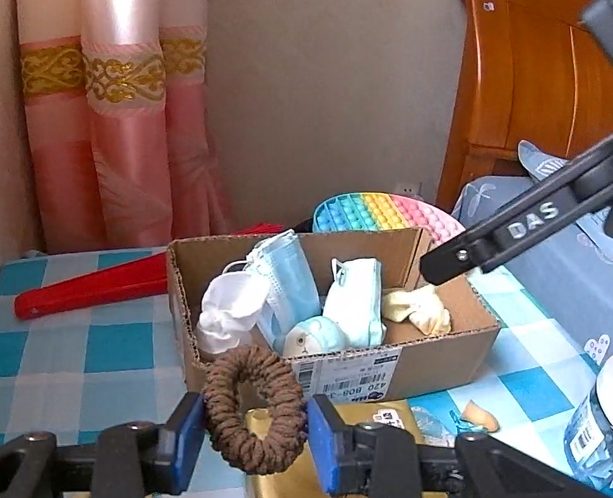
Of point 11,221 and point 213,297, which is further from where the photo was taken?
point 11,221

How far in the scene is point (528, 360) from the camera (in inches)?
15.49

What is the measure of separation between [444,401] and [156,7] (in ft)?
1.52

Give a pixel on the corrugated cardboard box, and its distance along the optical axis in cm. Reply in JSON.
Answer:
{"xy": [421, 371], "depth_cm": 32.2}

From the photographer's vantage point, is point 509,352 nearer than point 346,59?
Yes

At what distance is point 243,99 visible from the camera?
3.592ft

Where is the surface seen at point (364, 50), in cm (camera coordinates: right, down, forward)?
(15.4, -50.1, 111.2)

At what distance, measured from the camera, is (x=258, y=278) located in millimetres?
292

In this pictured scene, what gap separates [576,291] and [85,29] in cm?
89.6

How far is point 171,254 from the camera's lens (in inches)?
13.41

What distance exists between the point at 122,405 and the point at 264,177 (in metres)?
0.96

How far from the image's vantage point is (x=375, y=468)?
83mm

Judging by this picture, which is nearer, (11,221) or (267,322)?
(267,322)

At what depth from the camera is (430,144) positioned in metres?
1.30

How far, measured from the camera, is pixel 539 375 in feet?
1.24

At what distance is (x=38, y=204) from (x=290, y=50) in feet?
2.36

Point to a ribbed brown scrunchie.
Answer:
[255,410]

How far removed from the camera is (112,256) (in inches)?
18.06

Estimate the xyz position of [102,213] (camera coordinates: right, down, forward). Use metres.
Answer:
(-0.261, -0.050, 0.568)
